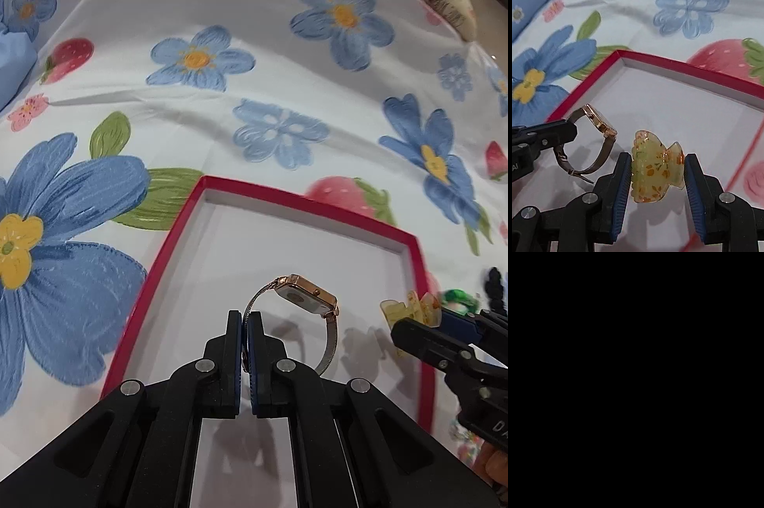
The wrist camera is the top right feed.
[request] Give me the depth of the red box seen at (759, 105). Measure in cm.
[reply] 16.3 cm
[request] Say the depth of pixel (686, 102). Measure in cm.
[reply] 20.7 cm
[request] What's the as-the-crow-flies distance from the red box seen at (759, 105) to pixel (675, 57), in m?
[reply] 0.125 m
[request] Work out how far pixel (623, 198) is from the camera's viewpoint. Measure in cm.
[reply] 9.2 cm
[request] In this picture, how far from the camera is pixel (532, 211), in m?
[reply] 0.072 m
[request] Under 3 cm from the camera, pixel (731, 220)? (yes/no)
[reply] No
